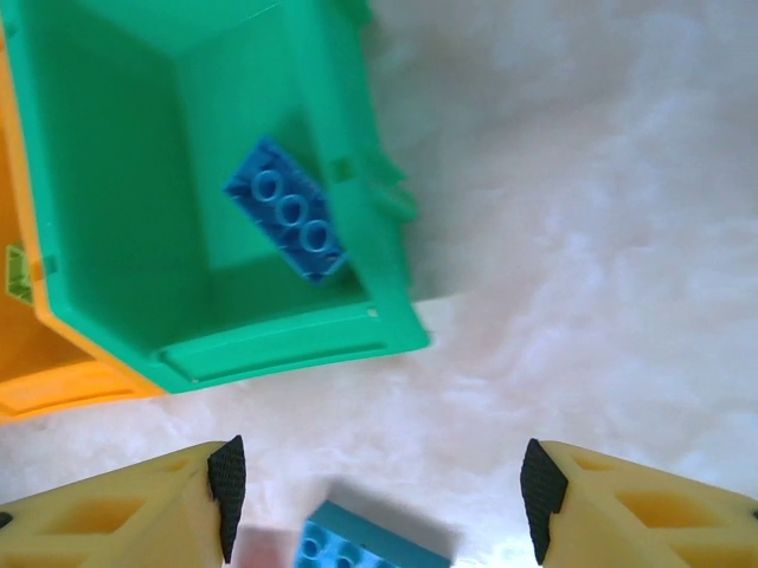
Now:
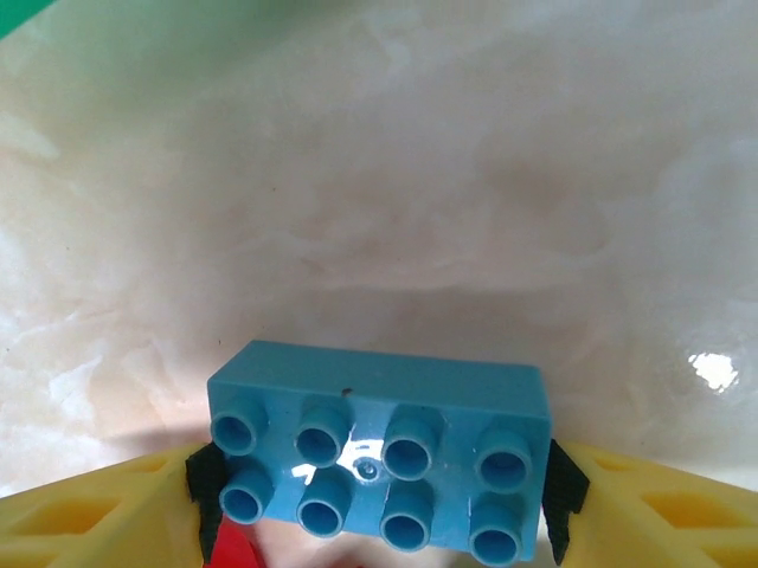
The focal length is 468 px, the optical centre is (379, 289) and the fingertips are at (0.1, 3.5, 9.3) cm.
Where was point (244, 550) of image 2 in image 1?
out of view
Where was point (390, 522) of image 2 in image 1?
out of view
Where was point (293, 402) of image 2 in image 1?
[337, 542]
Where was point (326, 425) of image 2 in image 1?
[350, 559]
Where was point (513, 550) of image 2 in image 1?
out of view
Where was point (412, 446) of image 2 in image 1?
out of view
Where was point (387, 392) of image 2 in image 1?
[379, 552]
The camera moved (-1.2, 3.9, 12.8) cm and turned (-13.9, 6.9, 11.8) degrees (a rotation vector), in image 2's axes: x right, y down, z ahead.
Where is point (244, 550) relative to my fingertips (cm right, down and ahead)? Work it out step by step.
Match in image 1: out of view, so can't triangulate
Depth by eye ~ 11.7 cm
Right of the camera = (x - centre x) * depth / focal length = (244 - 379) * 11.7 / 468 = -3.4 cm
Down from the camera = (y - centre y) * depth / focal length = (550 - 289) * 11.7 / 468 = 6.5 cm
From the fingertips = (right, down, depth) - fingertips = (-3.4, 6.5, 11.7) - (0.1, 3.5, 9.3) = (-3.5, 3.0, 2.4) cm
Would closing now pinch that exact spot? no
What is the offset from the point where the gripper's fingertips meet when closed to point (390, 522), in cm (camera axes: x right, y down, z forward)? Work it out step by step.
Match in image 1: out of view, so can't triangulate
Depth by eye ~ 8.5 cm
Right of the camera = (x - centre x) * depth / focal length = (390 - 379) * 8.5 / 468 = 0.2 cm
Down from the camera = (y - centre y) * depth / focal length = (522 - 289) * 8.5 / 468 = 4.2 cm
From the fingertips = (right, down, depth) - fingertips = (0.2, 4.2, 8.5) - (0.1, 3.5, 9.3) = (0.1, 0.7, -0.8) cm
Would closing now pinch that exact spot? yes
